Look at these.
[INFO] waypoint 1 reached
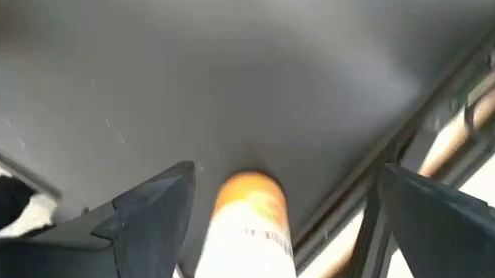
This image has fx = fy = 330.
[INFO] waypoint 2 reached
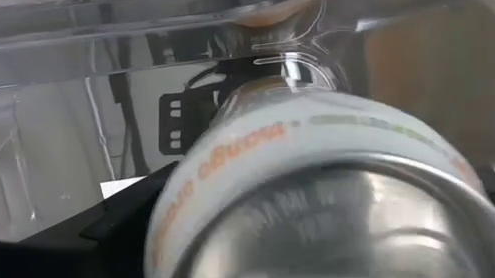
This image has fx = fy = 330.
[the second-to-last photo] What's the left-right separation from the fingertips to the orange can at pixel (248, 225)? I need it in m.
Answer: left: 0.018 metres
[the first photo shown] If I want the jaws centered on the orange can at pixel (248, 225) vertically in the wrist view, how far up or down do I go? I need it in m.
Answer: down: 0.095 metres
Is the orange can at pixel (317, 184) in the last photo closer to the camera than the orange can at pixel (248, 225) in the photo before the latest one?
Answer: yes
